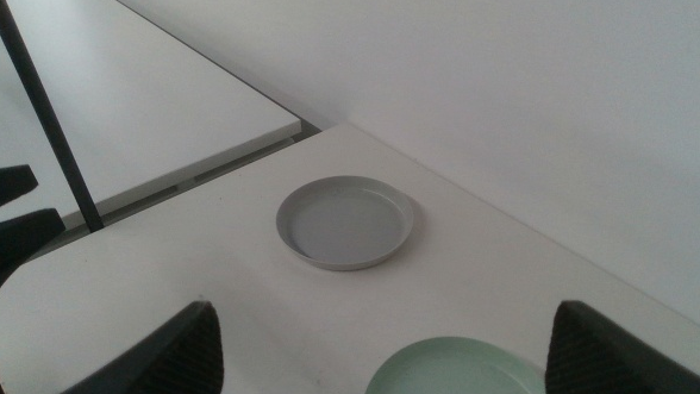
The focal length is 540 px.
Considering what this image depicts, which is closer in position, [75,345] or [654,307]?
[75,345]

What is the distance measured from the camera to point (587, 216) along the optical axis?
0.651 meters

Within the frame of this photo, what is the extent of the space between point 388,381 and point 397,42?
18.80 inches

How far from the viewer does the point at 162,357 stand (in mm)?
90

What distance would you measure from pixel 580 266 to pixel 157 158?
631 mm

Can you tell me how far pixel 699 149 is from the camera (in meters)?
0.521

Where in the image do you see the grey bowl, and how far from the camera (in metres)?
[343,223], 0.734 metres

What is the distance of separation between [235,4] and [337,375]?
807mm

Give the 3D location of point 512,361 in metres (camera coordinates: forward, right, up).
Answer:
(0.542, 0.164, -0.166)

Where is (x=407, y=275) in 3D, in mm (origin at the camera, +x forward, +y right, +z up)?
(658, 71, -96)

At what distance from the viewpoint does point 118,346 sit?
0.570 m

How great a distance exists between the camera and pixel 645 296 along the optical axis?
2.078 feet

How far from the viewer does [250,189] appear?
0.795m

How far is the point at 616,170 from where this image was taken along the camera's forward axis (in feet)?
1.962

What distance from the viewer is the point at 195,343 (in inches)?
3.95

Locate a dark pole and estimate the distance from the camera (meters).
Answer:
(43, 111), 0.608 meters

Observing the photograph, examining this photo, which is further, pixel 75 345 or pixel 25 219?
pixel 75 345

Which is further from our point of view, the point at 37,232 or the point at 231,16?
the point at 231,16

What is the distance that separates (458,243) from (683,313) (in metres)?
0.263
